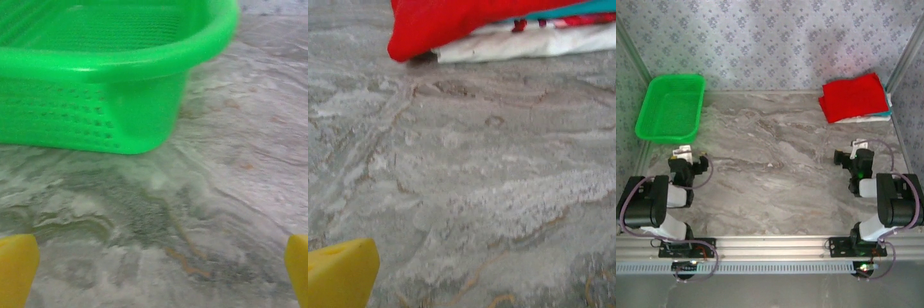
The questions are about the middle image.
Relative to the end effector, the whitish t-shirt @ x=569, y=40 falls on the right.
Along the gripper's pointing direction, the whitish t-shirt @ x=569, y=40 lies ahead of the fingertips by 188 mm.
